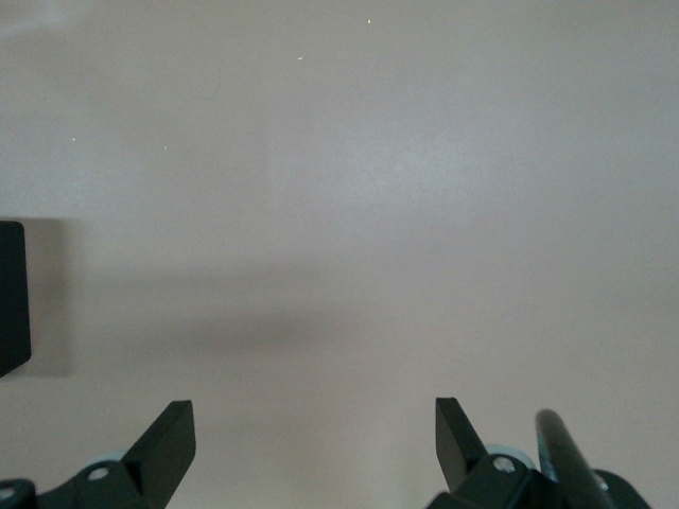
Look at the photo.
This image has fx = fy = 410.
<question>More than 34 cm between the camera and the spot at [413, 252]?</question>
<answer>Yes</answer>
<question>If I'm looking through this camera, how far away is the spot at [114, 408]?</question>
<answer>The camera sees the spot at [114, 408] at a depth of 65.9 cm.</answer>
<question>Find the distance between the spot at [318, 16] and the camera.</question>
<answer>The spot at [318, 16] appears at a camera distance of 59.0 cm.</answer>
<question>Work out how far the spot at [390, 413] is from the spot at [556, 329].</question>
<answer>The distance of the spot at [390, 413] from the spot at [556, 329] is about 29.3 cm.</answer>
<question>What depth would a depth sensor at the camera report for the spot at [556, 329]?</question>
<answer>The camera sees the spot at [556, 329] at a depth of 64.1 cm.</answer>
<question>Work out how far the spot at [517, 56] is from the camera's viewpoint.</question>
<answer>The spot at [517, 56] lies at roughly 59.5 cm from the camera.</answer>
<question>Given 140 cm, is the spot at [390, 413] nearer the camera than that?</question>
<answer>Yes</answer>
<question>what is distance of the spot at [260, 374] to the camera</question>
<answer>From where the picture was taken, the spot at [260, 374] is about 65.2 cm away.</answer>
